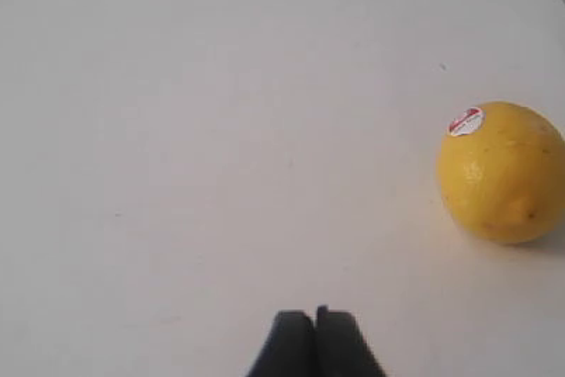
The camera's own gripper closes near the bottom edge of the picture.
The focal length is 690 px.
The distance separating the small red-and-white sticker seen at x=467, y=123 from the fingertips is 18.8 centimeters.
